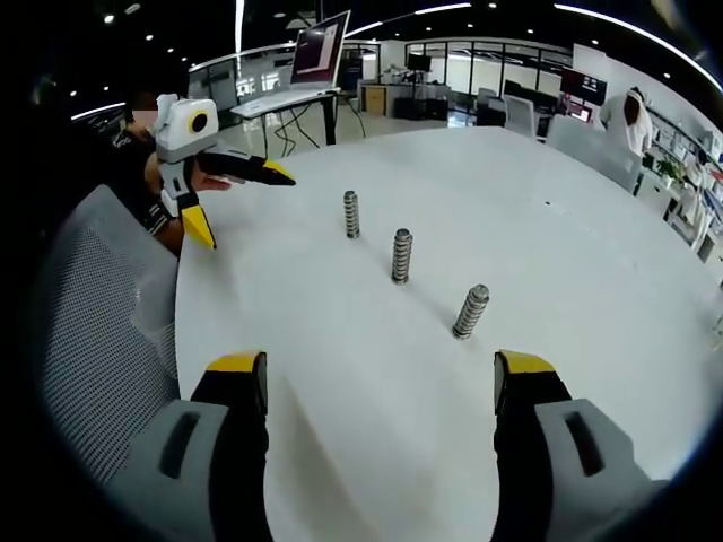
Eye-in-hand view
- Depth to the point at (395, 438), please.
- Roughly 12.6 centimeters from the viewpoint.
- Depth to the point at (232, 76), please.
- Roughly 336.3 centimeters from the viewpoint.
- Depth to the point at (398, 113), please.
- Roughly 393.8 centimeters from the viewpoint.
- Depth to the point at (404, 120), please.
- Roughly 389.4 centimeters from the viewpoint.
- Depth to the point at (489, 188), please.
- Roughly 43.1 centimeters from the viewpoint.
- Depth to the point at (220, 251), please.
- Roughly 28.7 centimeters from the viewpoint.
